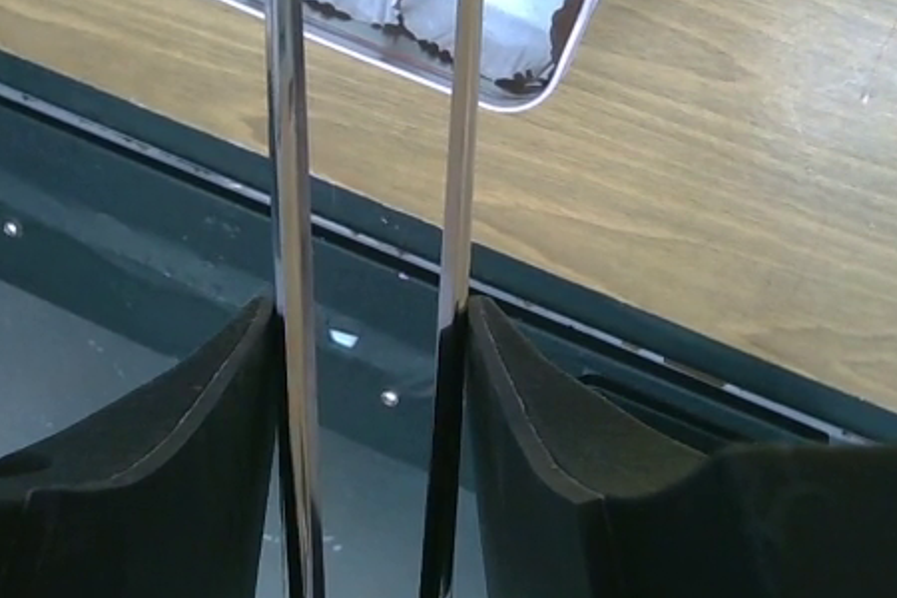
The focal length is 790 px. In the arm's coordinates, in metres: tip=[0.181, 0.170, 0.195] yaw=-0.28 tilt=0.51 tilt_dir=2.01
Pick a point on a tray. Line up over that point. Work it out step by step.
Tray: at (387, 46)
Going straight down, the gripper lands at: (523, 88)
Gap right in the image: about -0.053 m
Gap up in the image: about 0.004 m
Image right, in the arm's axes = (cos(yaw), sin(yaw)) = (cos(-0.28), sin(-0.28)) = (0.961, -0.276)
Image up, in the arm's axes = (-sin(yaw), cos(yaw)) = (0.276, 0.961)
Move = gap right * image right + gap up * image up = -0.053 * (0.961, -0.276) + 0.004 * (0.276, 0.961) = (-0.050, 0.018) m
Goal = tip + move = (0.181, 0.170) + (-0.050, 0.018) = (0.131, 0.188) m
Distance to move = sqrt((-0.050)^2 + 0.018^2) = 0.053 m
Lined up before the move (within 0.02 m)? 0.053 >= 0.02, so no
